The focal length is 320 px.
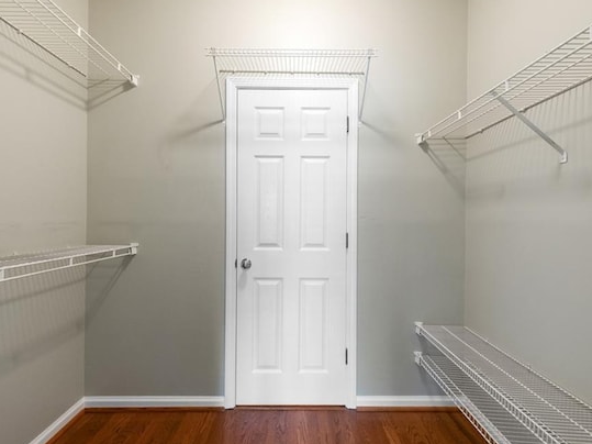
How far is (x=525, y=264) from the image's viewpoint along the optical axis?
4.80 feet

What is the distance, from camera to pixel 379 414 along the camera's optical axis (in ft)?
6.27

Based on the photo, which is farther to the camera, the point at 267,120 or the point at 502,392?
the point at 267,120

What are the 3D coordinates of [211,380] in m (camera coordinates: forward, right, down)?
(1.96, -0.53, 0.99)

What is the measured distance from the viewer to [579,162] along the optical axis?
3.85 ft

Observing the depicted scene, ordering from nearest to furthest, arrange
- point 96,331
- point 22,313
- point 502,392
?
1. point 502,392
2. point 22,313
3. point 96,331

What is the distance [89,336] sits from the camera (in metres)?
1.95

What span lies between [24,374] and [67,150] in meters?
1.18

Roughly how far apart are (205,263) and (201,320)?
36 cm

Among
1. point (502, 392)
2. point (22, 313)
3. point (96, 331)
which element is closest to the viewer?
point (502, 392)

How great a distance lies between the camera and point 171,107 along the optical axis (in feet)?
6.47

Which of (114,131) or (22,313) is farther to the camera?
(114,131)

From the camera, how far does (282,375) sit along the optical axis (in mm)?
1973

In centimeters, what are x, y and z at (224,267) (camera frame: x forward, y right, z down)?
(197, -45, 28)

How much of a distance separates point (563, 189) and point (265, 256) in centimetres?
149

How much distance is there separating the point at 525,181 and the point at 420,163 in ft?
2.11

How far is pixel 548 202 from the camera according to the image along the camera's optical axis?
51.8 inches

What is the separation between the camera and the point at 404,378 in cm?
199

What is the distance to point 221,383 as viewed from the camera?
77.3 inches

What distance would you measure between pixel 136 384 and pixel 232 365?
2.01 feet

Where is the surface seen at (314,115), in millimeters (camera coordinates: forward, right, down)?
(1984, 117, -664)

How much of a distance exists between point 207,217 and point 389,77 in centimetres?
144

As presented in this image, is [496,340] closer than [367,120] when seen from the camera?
Yes
